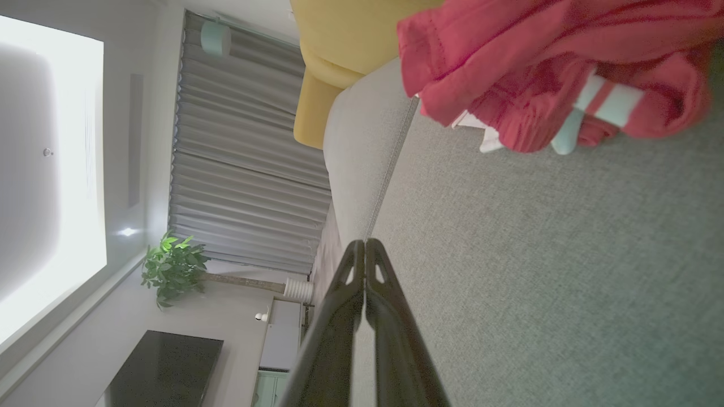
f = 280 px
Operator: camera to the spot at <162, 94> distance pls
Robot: 3.063 m.
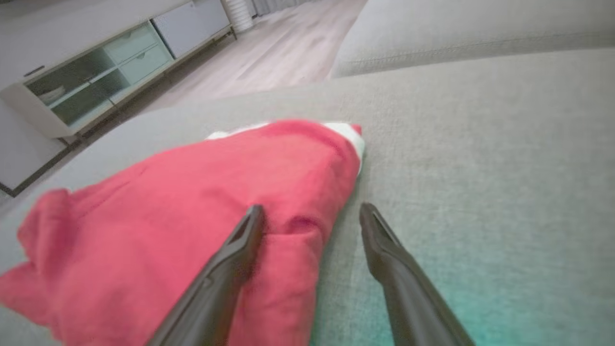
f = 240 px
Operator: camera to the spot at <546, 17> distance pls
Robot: 0.309 m.
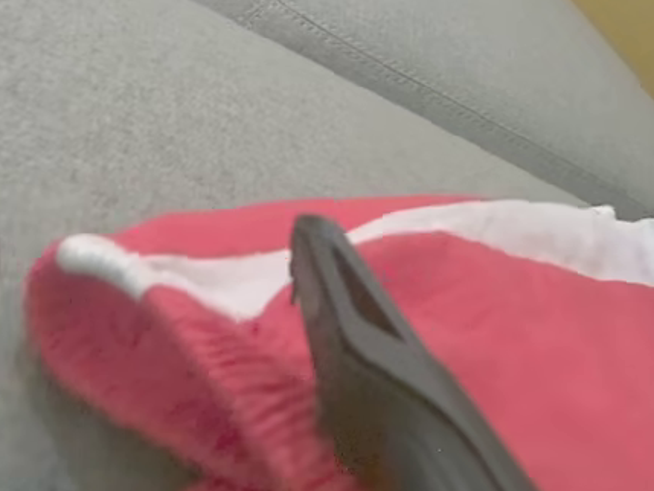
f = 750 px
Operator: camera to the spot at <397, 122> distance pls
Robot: 0.316 m.
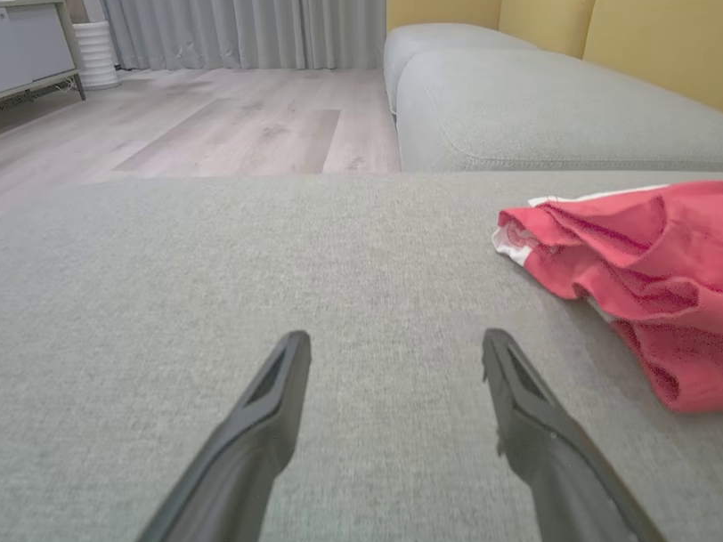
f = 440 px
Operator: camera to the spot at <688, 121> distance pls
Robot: 0.631 m.
